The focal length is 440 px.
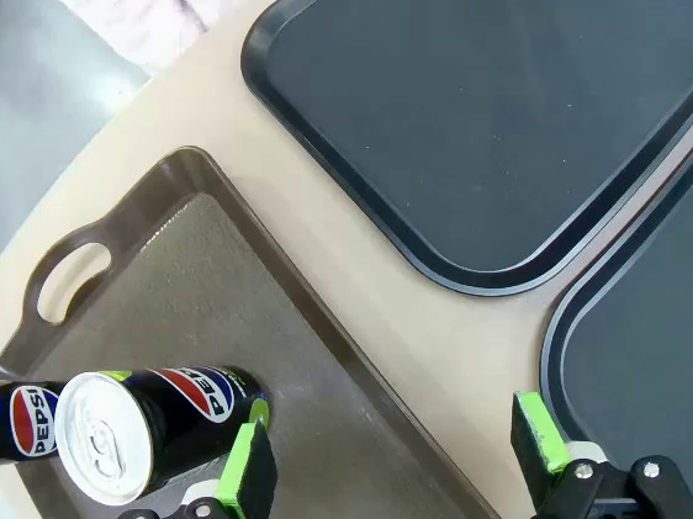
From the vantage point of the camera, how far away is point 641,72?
23.4 cm

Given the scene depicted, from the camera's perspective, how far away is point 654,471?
0.077 meters

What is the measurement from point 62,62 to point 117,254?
4.661 feet

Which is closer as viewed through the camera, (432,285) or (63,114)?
(432,285)

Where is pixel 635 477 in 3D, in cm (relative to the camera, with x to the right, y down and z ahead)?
(6.6, 4.8, 7.7)

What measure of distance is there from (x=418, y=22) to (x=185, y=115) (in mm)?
174

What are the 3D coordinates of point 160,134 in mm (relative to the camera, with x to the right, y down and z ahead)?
(-135, -93, 299)

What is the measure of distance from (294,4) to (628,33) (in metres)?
0.239

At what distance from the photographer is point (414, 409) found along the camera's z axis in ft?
0.760

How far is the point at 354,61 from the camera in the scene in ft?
0.900

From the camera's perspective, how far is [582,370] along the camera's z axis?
0.701 ft

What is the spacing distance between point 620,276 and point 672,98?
135mm

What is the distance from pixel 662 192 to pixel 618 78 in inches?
3.20

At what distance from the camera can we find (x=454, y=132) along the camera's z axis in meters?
0.253

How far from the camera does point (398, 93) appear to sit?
0.264 m

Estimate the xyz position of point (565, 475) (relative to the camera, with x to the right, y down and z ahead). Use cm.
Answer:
(5.0, 4.8, 8.4)

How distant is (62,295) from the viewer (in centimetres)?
29.2

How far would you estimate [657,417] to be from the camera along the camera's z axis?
198 millimetres

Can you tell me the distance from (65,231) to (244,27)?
0.208 meters

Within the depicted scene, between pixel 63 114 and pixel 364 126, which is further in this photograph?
pixel 63 114
